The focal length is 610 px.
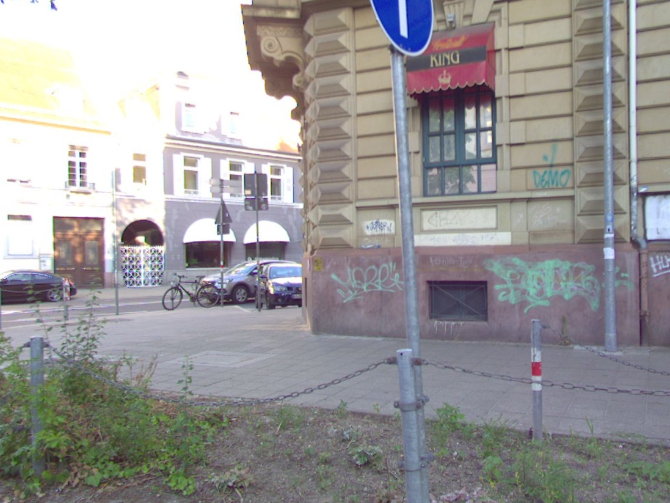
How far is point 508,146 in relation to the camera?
26.7 ft

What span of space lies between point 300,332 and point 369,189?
260 centimetres

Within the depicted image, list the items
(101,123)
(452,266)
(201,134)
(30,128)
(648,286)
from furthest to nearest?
(201,134)
(101,123)
(30,128)
(452,266)
(648,286)

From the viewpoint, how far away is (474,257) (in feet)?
27.0

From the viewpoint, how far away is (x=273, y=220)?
40184 millimetres

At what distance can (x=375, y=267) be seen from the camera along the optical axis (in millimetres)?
8951

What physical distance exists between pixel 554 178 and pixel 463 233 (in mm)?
1411

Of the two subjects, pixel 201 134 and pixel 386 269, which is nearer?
pixel 386 269

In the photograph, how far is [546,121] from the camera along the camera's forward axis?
26.0 ft

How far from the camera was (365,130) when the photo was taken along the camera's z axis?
925 cm

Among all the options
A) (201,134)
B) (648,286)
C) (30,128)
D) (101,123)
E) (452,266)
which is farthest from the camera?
(201,134)

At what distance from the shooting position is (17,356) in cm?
919

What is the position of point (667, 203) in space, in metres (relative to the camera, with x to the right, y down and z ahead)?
(4.14, -0.58, 7.23)

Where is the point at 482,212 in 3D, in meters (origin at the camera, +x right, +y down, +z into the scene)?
(2.06, -0.53, 8.32)

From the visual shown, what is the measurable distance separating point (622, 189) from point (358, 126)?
395 cm

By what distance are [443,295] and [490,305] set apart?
772 millimetres

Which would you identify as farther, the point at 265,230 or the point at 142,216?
the point at 265,230

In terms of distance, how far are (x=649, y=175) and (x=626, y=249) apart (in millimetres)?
956

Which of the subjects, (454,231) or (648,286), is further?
(454,231)

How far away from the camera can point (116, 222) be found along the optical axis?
34.1 m

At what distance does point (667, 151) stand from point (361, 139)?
427cm

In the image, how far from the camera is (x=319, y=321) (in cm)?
938

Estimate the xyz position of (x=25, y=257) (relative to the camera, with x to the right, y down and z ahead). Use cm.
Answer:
(-1499, 27, 3149)
